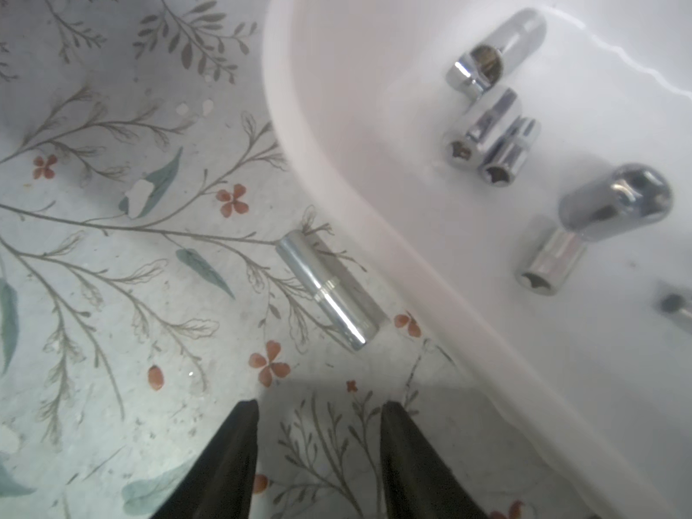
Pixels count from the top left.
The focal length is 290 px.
[request] What's the depth to the spot at pixel [8, 328], in cm? No need to be exact. Don't use digits.
[reply] Ten centimetres
[request] what is distance of the spot at pixel [276, 164] to the camera
(in cm) No need to be exact. Don't use digits.
[reply] Thirteen centimetres
[request] Checking: how far is the spot at pixel [135, 120] from my camera right now, in cm? No need to be exact. Don't use digits.
[reply] Thirteen centimetres
[request] Between the spot at pixel [301, 468] and the spot at pixel [145, 46], how much farther out is the latter, in cm? No need to be exact. Don't use digits.
[reply] Three centimetres
[request] Give me the direct distance from the spot at pixel [276, 164] to the spot at pixel [301, 468]. (in cm) No need to be exact. Don't use digits.
[reply] Eleven centimetres
[request] How far into the scene is the spot at pixel [535, 26], counting from the camera, in cm? No need to be exact. Don't use digits.
[reply] Thirteen centimetres
[request] Please give distance of the spot at pixel [155, 209] from the spot at pixel [535, 26]. (in cm) No need to be exact. Don't use digits.
[reply] Eighteen centimetres
[request] From the spot at pixel [145, 46], how far is the spot at pixel [135, 120], in cm? No need to be exact. Don't use digits.
[reply] Four centimetres
